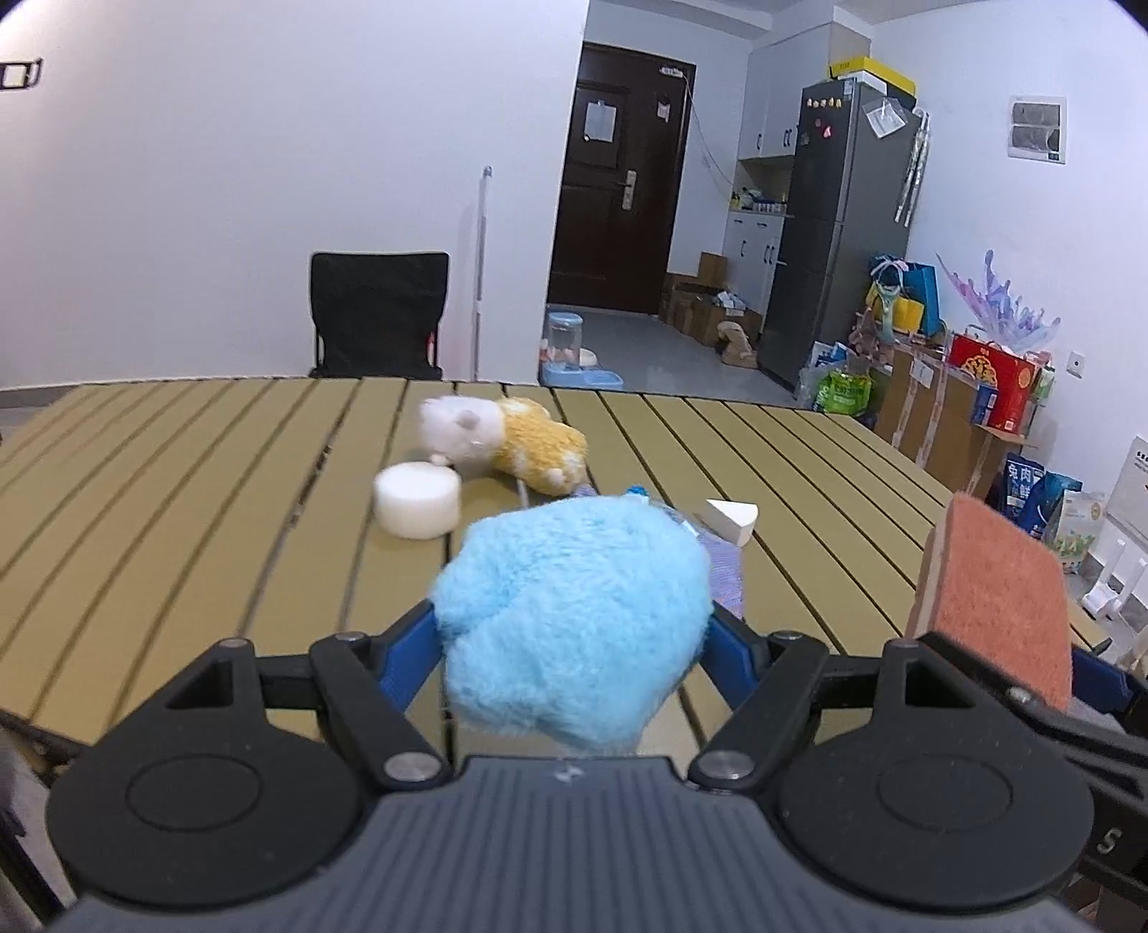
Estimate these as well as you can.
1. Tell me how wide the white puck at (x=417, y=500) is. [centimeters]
about 6.2 centimeters
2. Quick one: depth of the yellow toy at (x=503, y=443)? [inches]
about 16.4 inches
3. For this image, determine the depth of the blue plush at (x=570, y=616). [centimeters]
about 11.8 centimeters
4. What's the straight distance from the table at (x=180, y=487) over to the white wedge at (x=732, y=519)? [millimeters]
about 456 millimeters
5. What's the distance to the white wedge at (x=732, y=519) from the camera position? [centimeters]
about 39.7 centimeters
